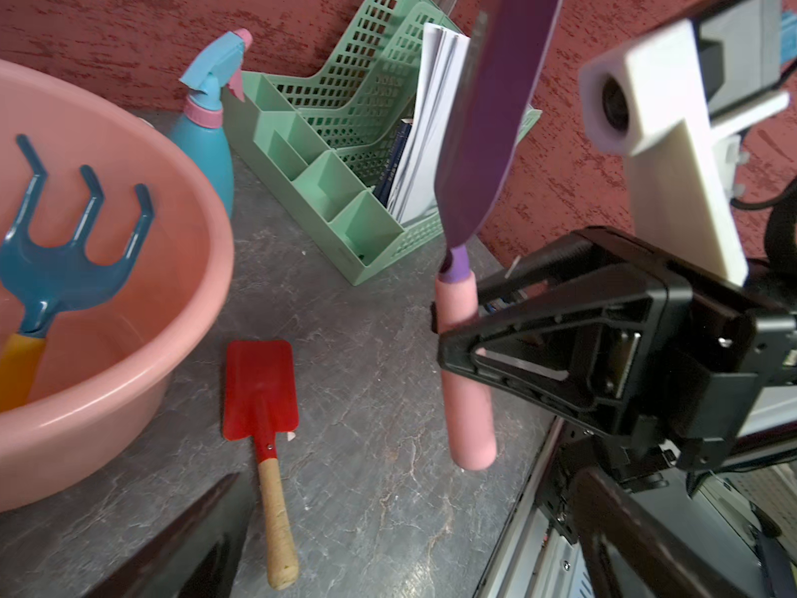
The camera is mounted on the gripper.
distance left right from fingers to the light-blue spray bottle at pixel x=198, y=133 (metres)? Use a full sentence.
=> I need to move sideways to line up with the light-blue spray bottle at pixel x=198, y=133, and the move is 0.201 m to the left.
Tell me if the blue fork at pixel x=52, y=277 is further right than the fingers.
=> Nope.
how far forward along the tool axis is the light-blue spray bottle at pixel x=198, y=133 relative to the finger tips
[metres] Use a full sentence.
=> Looking down the gripper's axis, the fingertips are behind the light-blue spray bottle at pixel x=198, y=133 by 0.285 m.
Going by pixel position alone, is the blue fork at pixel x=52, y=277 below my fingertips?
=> Nope.
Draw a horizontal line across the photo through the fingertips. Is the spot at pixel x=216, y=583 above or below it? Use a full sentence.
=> The spot at pixel x=216, y=583 appears below the fingertips in the photo.
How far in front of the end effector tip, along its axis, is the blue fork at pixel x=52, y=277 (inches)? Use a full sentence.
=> The fingertips would draw even with the blue fork at pixel x=52, y=277 after a forward move of 5.4 in.
